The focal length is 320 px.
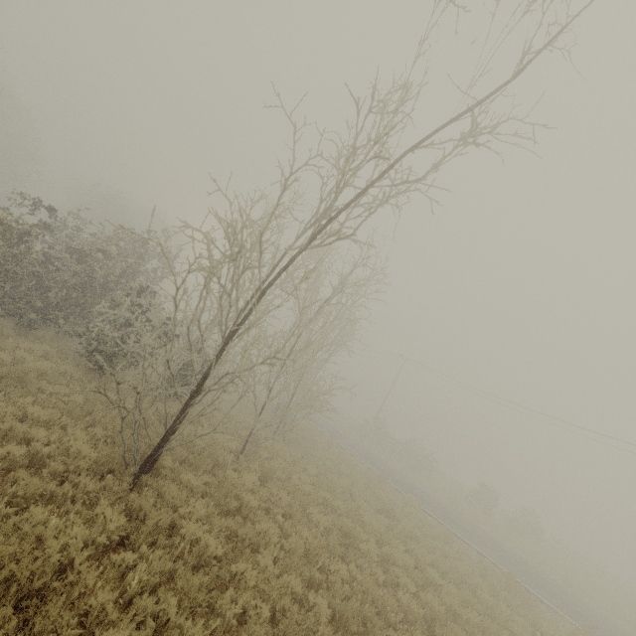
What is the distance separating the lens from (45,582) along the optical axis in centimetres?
407

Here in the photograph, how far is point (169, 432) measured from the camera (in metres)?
6.98

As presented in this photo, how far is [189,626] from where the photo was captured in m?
4.42

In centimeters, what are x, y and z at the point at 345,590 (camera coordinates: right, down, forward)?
(62, 624, 727)

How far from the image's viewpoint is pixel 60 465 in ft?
20.8

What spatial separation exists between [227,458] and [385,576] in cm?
564

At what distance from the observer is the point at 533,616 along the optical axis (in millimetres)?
10977

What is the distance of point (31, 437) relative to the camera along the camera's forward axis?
6.69m

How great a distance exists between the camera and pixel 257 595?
564 cm

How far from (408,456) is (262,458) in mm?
30466

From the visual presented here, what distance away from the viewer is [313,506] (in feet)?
35.6

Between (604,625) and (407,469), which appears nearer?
(604,625)

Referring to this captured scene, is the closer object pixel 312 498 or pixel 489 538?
pixel 312 498

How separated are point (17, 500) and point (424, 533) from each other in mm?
15213

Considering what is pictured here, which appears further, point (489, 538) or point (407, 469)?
point (407, 469)

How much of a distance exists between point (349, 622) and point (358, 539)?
3.58 m

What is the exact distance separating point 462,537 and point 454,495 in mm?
15892

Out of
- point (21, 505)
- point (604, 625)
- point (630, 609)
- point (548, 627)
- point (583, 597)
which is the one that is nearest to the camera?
point (21, 505)

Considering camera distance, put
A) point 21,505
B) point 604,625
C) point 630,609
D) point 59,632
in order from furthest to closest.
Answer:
point 630,609 → point 604,625 → point 21,505 → point 59,632

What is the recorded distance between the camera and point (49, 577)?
4.07 m
